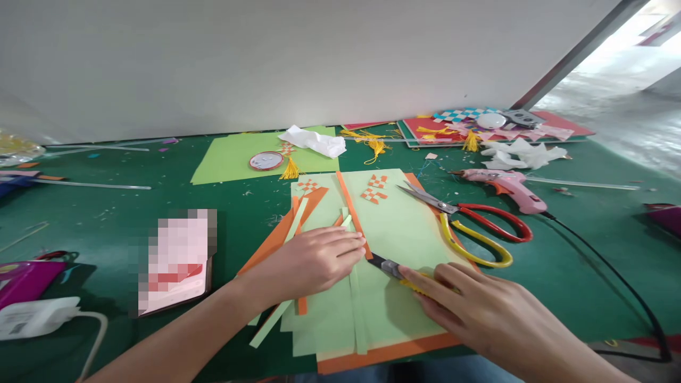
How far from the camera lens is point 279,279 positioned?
156 millimetres

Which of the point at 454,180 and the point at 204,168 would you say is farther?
the point at 204,168

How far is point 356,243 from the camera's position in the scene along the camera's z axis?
0.204m

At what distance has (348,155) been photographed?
1.250 feet

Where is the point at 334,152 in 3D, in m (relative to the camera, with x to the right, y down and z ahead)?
(-0.009, -0.116, 0.366)

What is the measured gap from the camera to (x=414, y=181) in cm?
31.5

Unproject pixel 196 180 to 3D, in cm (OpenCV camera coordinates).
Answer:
(-29.2, -3.1, 33.7)

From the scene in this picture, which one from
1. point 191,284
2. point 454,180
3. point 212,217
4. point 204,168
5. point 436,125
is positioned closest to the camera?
point 191,284

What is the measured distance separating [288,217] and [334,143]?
23.9 cm

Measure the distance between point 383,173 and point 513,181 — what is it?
0.702 feet

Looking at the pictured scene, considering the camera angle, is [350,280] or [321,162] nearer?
[350,280]

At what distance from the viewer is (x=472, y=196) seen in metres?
0.290

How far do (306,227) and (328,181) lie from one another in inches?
4.90

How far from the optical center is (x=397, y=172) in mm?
334

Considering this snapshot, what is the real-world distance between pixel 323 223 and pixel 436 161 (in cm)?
29.4

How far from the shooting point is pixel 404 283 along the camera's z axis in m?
0.195

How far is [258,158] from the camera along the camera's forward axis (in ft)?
1.219

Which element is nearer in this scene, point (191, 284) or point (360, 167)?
point (191, 284)

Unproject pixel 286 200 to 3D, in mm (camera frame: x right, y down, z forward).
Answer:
(-94, 22, 298)

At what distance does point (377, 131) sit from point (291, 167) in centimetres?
27.0

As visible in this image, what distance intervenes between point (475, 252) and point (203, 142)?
645 millimetres

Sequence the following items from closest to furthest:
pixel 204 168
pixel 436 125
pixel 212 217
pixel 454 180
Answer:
pixel 212 217 → pixel 454 180 → pixel 204 168 → pixel 436 125

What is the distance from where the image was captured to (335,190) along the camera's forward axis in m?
0.306
